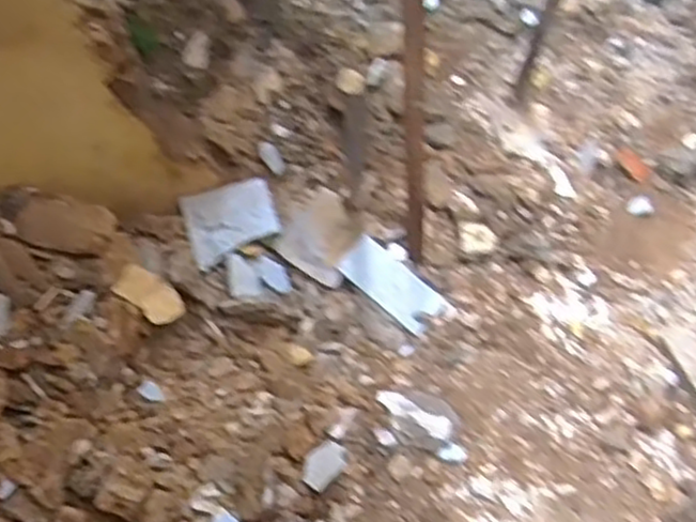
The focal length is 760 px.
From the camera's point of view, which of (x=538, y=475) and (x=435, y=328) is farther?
(x=435, y=328)

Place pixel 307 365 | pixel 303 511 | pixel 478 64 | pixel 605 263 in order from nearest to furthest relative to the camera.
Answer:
pixel 303 511 < pixel 307 365 < pixel 605 263 < pixel 478 64

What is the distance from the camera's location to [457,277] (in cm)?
190.9

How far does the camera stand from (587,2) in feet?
7.79

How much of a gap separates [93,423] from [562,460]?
1.00 metres

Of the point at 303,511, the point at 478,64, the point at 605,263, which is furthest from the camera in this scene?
the point at 478,64

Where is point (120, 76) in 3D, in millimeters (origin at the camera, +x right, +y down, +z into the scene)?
(-459, -372, 1600)

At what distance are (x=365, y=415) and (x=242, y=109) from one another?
0.84 metres

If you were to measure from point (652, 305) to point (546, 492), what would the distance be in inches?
22.41

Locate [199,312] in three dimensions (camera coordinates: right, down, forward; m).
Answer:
(-0.345, 0.122, 1.809)

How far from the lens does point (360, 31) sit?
206.4 centimetres

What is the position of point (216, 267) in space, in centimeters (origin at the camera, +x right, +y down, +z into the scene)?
(-31.1, 1.8, 184.9)

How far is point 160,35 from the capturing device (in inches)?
73.65

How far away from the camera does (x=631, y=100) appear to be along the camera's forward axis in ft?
7.34

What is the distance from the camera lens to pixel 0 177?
5.573ft

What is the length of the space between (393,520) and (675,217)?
111.1cm

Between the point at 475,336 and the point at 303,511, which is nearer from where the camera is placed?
the point at 303,511

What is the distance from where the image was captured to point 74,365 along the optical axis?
1.64 metres

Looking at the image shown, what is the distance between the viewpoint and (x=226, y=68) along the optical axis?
197.5 centimetres

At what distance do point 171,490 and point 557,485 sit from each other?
811mm

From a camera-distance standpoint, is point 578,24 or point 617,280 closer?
point 617,280

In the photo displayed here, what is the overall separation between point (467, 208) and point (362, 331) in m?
0.44

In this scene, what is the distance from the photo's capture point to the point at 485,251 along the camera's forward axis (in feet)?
6.35
